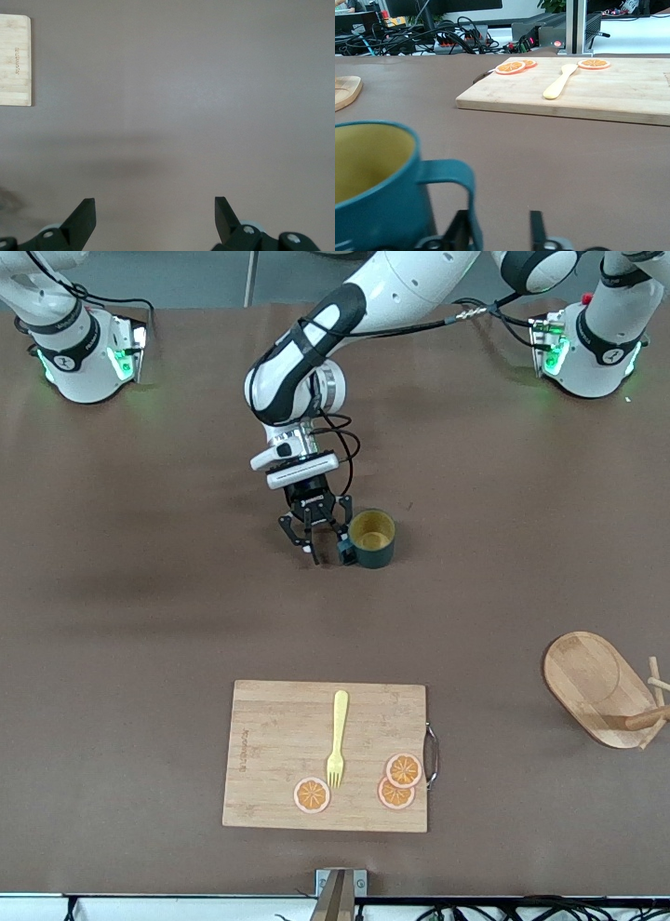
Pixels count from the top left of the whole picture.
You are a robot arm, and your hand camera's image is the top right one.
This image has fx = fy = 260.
How far is the point at <375, 193> from where the picture was taken? Report lengths in m. Leave out the unit. 0.105
How far is the point at <623, 159> from where the picture was taken? Report lengths in m. Leave out the unit. 0.253
How far is the point at <602, 103> from where the picture was taken? Report lengths in m. Leave out the unit. 0.332
How far is the point at <437, 204> from where the picture was taken? Report lengths in m. Leave out the unit. 0.229
How far is the point at <345, 117> from where the picture was taken? Report lengths in m. Leave out the unit. 0.425
